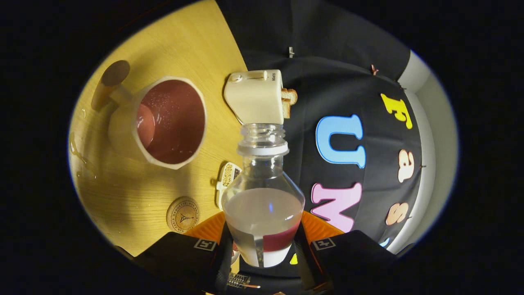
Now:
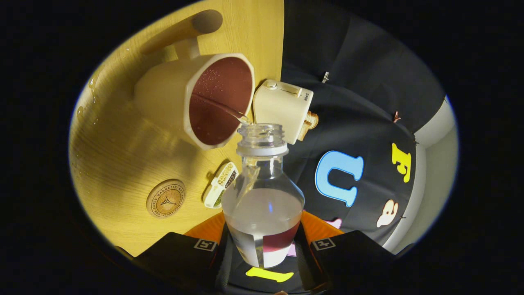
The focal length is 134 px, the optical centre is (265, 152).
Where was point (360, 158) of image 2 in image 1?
[355, 116]
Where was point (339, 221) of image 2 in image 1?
[358, 185]
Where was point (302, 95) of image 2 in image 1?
[269, 76]
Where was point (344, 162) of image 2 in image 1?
[341, 124]
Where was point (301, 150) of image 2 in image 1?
[294, 125]
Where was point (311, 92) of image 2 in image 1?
[277, 71]
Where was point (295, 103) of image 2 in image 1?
[265, 86]
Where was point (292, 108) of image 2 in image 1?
[264, 92]
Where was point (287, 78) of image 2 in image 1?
[254, 65]
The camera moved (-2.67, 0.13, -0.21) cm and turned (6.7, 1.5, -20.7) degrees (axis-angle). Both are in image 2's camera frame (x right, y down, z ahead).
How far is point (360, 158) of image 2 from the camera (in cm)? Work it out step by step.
In image 1: (355, 116)
Lens distortion: too large to triangulate
Depth ≈ 67.7 cm
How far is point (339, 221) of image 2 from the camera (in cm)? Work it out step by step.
In image 1: (358, 185)
Lens distortion: too large to triangulate
Depth ≈ 55.5 cm
